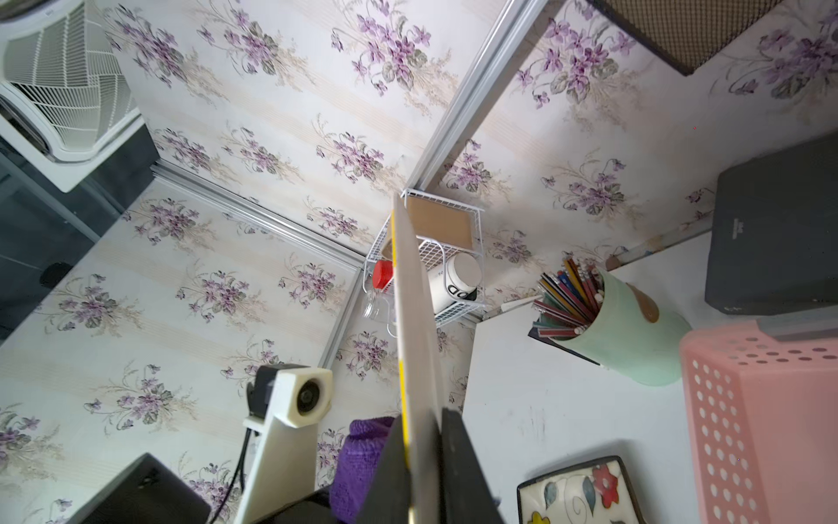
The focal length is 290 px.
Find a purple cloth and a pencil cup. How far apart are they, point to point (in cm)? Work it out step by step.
Purple cloth: at (362, 448), depth ~ 14.2 cm
Pencil cup: at (635, 332), depth ~ 34.8 cm
Offset across the image ~ 28.2 cm
Depth offset = 34.8 - 14.2 = 20.6 cm
Total distance = sqrt(offset across the image**2 + depth offset**2) = sqrt(28.2**2 + 20.6**2) = 34.9 cm
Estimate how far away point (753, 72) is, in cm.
31.6
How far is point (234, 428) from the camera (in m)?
0.623
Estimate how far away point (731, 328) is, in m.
0.280
